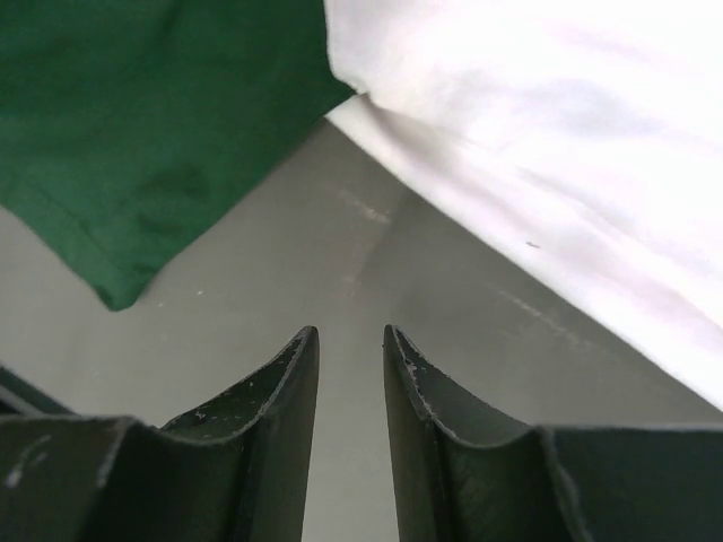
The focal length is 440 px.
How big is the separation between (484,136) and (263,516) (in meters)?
0.127

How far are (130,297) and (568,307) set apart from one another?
0.191m

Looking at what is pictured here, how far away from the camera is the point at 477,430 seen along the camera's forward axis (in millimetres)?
68

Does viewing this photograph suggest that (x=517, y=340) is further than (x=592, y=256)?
Yes

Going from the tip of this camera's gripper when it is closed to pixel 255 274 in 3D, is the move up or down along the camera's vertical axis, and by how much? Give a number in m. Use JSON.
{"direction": "up", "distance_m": 0.020}

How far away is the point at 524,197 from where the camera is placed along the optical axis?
154mm

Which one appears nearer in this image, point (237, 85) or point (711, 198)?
point (711, 198)

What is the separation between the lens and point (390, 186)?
0.568 ft

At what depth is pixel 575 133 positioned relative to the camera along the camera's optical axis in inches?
5.43

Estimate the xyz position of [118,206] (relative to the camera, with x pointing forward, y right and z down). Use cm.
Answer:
(19.7, -10.9, -3.1)

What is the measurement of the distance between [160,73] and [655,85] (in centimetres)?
16.7

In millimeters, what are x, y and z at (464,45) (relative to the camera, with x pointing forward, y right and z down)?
(134, 31, -70)

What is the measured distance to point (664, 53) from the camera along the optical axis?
0.124 metres

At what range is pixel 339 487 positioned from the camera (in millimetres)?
217

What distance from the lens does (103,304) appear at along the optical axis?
219 millimetres

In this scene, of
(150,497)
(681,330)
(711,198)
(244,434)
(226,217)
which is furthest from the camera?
(226,217)

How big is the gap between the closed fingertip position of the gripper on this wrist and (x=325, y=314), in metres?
0.046

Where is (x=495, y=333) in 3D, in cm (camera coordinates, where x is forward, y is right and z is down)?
(18.0, 5.4, 2.4)

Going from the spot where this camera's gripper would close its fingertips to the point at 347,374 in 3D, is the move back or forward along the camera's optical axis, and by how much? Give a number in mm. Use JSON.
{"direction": "forward", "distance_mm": 50}

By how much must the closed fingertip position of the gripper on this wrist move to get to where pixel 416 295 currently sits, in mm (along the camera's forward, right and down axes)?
(33, 26, -12)

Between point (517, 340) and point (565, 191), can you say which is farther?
point (517, 340)

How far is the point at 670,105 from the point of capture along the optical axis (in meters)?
0.128

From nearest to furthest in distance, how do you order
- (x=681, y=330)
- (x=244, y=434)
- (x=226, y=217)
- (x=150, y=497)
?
(x=150, y=497)
(x=244, y=434)
(x=681, y=330)
(x=226, y=217)

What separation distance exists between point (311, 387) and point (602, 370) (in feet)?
0.403

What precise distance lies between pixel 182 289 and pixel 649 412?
0.678 ft

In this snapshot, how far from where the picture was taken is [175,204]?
187mm

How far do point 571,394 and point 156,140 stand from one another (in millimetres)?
203
